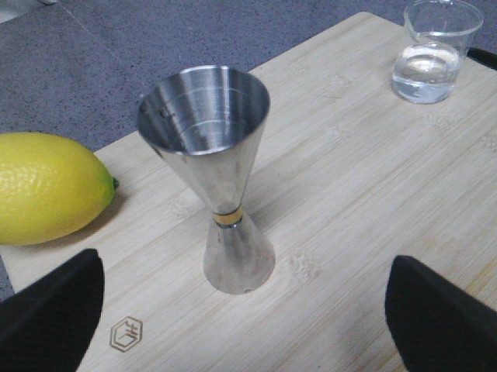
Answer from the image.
Q: If you want to line up with the pale wooden board @ (349, 202), is it a left or a right move?
A: right
Q: Find the gripper displacement, left-right and up-down in the camera view, that aligns it with the tall shiny steel hourglass jigger @ (215, 173).
A: left: 11 mm, up: 24 mm
Q: How far does the arm still need to advance before the fingertips are even with the tall shiny steel hourglass jigger @ (215, 173)?
A: 27 mm
Q: What's the remaining forward stroke to the yellow lemon @ (47, 187)?
A: 90 mm
Q: Relative to my fingertips, how far to the side is the yellow lemon @ (47, 187)?
A: left: 104 mm
